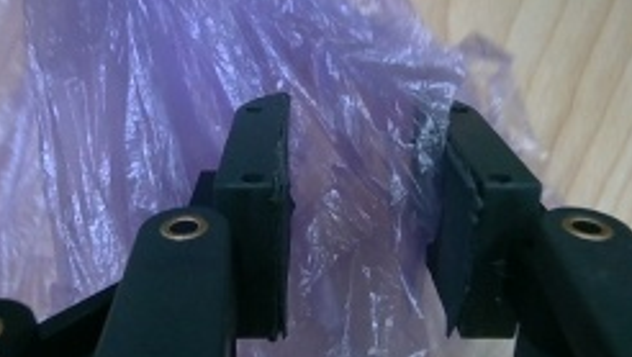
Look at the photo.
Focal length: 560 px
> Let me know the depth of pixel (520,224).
80 mm.
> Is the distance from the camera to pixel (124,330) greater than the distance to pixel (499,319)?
No.
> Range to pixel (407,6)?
136 mm.
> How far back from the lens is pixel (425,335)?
92 mm.
